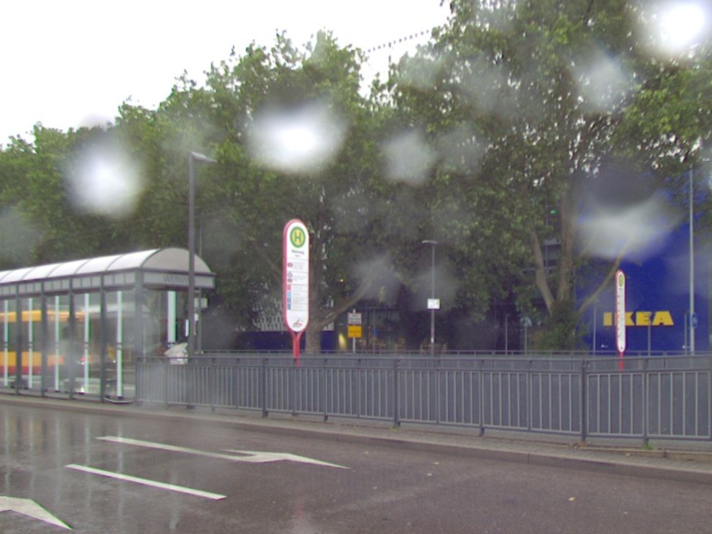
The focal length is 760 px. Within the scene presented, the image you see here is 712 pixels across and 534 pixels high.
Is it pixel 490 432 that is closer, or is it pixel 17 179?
pixel 490 432

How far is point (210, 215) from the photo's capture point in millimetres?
48960

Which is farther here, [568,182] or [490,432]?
[568,182]

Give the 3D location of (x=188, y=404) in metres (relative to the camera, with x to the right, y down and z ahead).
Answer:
(-2.98, 2.39, 13.58)

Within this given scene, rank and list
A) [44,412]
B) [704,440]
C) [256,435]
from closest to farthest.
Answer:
[704,440] → [256,435] → [44,412]

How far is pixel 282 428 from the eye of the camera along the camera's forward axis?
36.5 ft

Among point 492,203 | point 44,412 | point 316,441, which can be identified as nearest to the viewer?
point 316,441

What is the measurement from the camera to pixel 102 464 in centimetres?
1570

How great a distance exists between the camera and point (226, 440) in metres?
10.9

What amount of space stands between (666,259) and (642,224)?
28262 millimetres

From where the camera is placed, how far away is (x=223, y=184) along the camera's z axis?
138 feet

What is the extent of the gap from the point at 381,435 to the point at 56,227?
50.5 metres

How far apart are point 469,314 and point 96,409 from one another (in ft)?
119

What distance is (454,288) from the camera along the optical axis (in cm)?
4539

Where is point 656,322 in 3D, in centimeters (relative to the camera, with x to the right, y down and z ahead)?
(2317, 412, 5701)

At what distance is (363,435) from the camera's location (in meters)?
9.91

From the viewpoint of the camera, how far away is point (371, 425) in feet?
35.0

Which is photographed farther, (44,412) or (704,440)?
(44,412)

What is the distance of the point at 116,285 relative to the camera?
51.7ft

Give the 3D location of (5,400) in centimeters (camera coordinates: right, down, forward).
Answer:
(-802, 302, 1781)

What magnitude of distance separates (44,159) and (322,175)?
2589 cm

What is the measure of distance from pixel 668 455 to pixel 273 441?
556 cm

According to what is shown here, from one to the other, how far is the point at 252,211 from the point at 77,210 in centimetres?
1935
